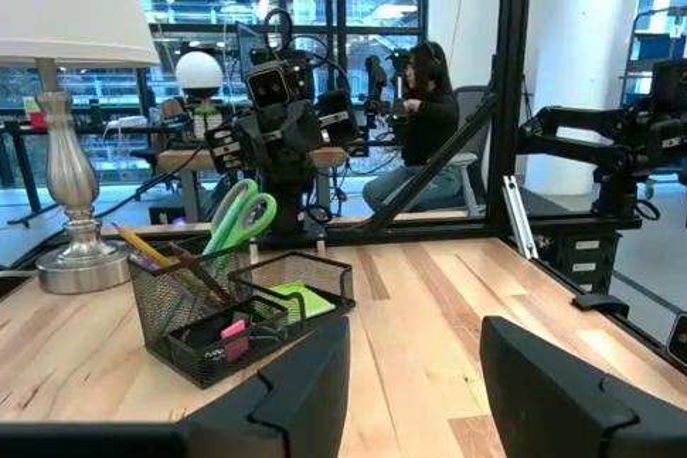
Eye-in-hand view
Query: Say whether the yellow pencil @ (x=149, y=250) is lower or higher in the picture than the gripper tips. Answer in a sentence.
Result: In the picture, the yellow pencil @ (x=149, y=250) appears higher than the gripper tips.
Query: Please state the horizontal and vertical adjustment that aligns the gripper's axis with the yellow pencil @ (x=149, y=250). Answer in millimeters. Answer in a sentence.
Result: The sideways and vertical offset from the gripper's axis to the yellow pencil @ (x=149, y=250) is 214 millimeters to the left and 75 millimeters down.
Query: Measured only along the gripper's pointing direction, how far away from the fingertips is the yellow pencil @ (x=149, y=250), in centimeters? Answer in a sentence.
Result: To be level with the yellow pencil @ (x=149, y=250), the gripper must still advance 28.7 centimeters.
